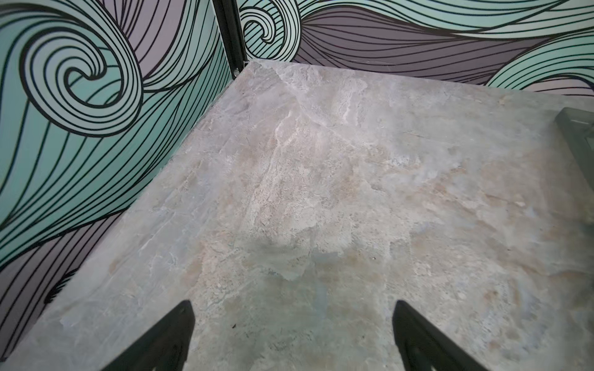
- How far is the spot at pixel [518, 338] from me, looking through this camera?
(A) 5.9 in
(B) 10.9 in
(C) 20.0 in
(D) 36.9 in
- (A)
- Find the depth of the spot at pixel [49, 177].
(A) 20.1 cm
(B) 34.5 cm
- (A)
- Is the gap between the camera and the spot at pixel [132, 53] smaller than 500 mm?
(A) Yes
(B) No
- (A)
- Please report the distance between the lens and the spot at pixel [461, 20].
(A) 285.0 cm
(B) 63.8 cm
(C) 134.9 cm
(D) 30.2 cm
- (D)
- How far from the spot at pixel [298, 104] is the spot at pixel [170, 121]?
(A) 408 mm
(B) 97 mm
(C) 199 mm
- (C)
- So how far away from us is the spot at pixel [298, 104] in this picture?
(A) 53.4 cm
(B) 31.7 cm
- (B)
